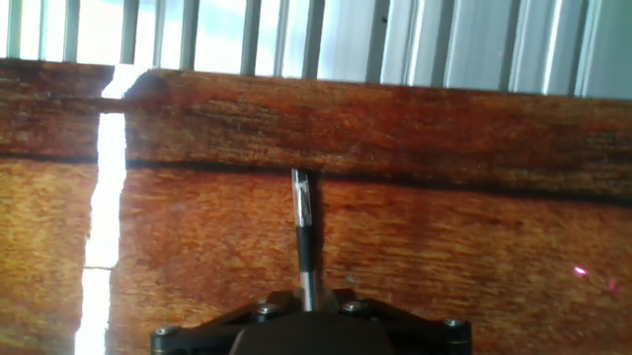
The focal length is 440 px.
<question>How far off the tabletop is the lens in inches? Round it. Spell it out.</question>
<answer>Eleven inches</answer>
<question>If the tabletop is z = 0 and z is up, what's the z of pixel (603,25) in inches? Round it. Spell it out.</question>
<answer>Zero inches</answer>
